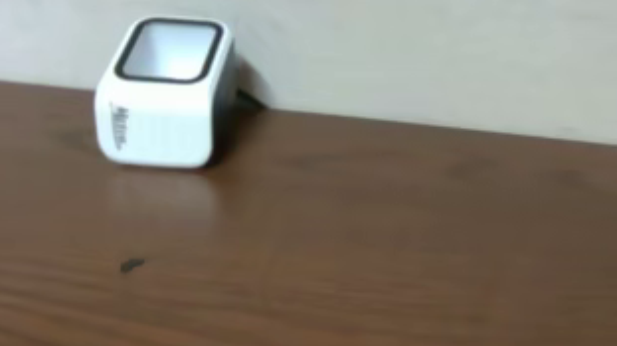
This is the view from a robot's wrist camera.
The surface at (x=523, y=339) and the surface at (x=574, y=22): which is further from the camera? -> The surface at (x=574, y=22).
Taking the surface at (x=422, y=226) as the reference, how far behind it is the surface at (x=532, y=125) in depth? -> 13.7 cm.
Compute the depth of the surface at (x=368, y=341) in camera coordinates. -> 34.8 cm.
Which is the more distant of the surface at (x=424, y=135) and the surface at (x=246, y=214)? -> The surface at (x=424, y=135).
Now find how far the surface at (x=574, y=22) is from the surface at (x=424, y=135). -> 16.6 cm.
